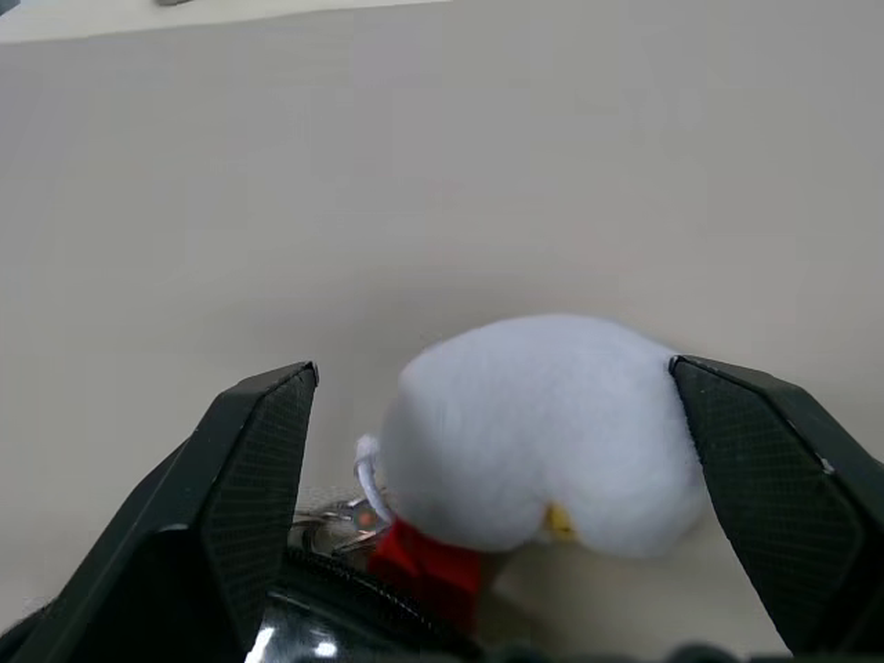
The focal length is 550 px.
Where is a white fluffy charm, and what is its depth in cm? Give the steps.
Pixel: (546, 435)
Edges: (381, 428), (690, 439)
Size in the image = √((690 − 381)² + (439 − 428)²) = 309 px
Physical size ≈ 5.5 cm
Distance = focal length × physical size ÷ size in the image = 550 × 5.5 ÷ 309 = 9.8 cm
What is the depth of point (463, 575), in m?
0.099
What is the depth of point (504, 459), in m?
0.097
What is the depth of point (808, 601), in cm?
6.6
